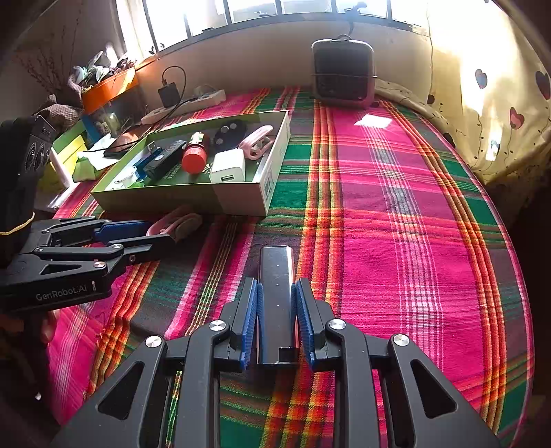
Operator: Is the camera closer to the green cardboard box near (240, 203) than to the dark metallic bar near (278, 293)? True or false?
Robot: false
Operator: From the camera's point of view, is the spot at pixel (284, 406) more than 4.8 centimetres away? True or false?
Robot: true
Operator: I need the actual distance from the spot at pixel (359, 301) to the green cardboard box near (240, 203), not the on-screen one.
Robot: ~11.3 centimetres
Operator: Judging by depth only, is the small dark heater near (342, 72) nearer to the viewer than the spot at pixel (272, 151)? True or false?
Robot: false
